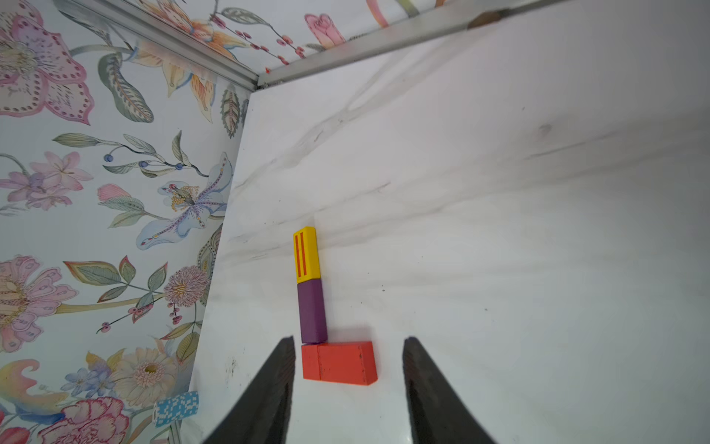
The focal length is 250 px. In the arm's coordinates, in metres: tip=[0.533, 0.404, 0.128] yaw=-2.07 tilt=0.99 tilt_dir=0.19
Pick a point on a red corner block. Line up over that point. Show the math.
Red corner block: pixel (334, 363)
Spot straight below the gripper: (461, 320)
Offset right in the picture ≈ -0.117 m
Offset up in the picture ≈ -0.047 m
Picture right, in the arm's axes = (cos(yaw), sin(yaw)) = (cos(-2.07), sin(-2.07)) = (-0.479, -0.878)
Picture up, in the arm's axes = (-sin(yaw), cos(yaw)) = (0.878, -0.479)
Move = offset right × picture right + offset up × picture up = -0.117 × (-0.479, -0.878) + (-0.047) × (0.878, -0.479) = (0.015, 0.125) m
Target = tip + move = (0.533, 0.404) + (0.015, 0.125) = (0.548, 0.529) m
Length of the move = √(0.015² + 0.125²) = 0.126 m
Lined up already (within 0.02 m)? 0.126 ≥ 0.02, so no
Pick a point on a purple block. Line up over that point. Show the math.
Purple block: pixel (311, 309)
Spot straight below the gripper: (461, 320)
Offset right in the picture ≈ -0.152 m
Offset up in the picture ≈ -0.004 m
Picture right, in the arm's axes = (cos(yaw), sin(yaw)) = (cos(-2.07), sin(-2.07)) = (-0.479, -0.878)
Picture up, in the arm's axes = (-sin(yaw), cos(yaw)) = (0.878, -0.479)
Move = offset right × picture right + offset up × picture up = -0.152 × (-0.479, -0.878) + (-0.004) × (0.878, -0.479) = (0.069, 0.135) m
Target = tip + move = (0.533, 0.404) + (0.069, 0.135) = (0.602, 0.539) m
Length of the move = √(0.069² + 0.135²) = 0.152 m
Lined up already (within 0.02 m)? 0.152 ≥ 0.02, so no
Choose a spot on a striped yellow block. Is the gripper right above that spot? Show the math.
Striped yellow block: pixel (304, 238)
Spot straight below the gripper: (461, 320)
Offset right in the picture ≈ -0.166 m
Offset up in the picture ≈ 0.069 m
Picture right, in the arm's axes = (cos(yaw), sin(yaw)) = (cos(-2.07), sin(-2.07)) = (-0.479, -0.878)
Picture up, in the arm's axes = (-sin(yaw), cos(yaw)) = (0.878, -0.479)
Move = offset right × picture right + offset up × picture up = -0.166 × (-0.479, -0.878) + 0.069 × (0.878, -0.479) = (0.140, 0.113) m
Target = tip + move = (0.533, 0.404) + (0.140, 0.113) = (0.673, 0.517) m
Length of the move = √(0.140² + 0.113²) = 0.180 m
Lined up (within 0.02 m)? 0.180 ≥ 0.02, so no
